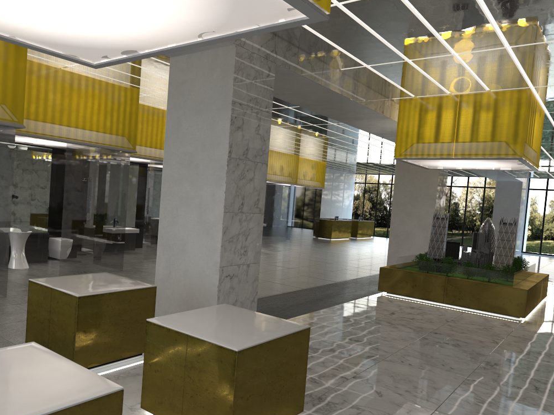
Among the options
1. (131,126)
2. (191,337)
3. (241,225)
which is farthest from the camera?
(131,126)

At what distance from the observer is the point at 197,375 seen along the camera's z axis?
4841 millimetres

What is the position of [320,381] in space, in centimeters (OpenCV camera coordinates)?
(61, 259, 733)

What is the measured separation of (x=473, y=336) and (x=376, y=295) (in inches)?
158

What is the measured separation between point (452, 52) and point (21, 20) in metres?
9.10

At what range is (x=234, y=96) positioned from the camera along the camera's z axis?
8.57 m

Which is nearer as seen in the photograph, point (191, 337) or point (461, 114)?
point (191, 337)

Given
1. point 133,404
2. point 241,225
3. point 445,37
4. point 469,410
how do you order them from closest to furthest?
point 133,404 → point 469,410 → point 241,225 → point 445,37

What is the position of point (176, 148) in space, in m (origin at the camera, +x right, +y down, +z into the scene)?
(-1.95, -1.17, 9.15)

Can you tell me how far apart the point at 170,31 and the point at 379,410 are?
5358 mm

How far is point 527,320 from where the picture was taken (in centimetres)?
1411

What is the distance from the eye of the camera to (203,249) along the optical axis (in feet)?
28.7

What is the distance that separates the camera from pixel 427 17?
347 inches

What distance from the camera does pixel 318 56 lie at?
11.0 meters

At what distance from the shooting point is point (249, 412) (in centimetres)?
486

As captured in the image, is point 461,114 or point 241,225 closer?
point 241,225

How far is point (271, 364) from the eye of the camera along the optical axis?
204 inches

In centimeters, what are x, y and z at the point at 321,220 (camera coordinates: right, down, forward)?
(334, 101, 3881)

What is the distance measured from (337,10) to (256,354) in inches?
239

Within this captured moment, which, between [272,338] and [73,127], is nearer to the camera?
[272,338]

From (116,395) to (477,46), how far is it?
381 inches

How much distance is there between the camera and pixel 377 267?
22730 mm

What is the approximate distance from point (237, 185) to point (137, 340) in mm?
3409
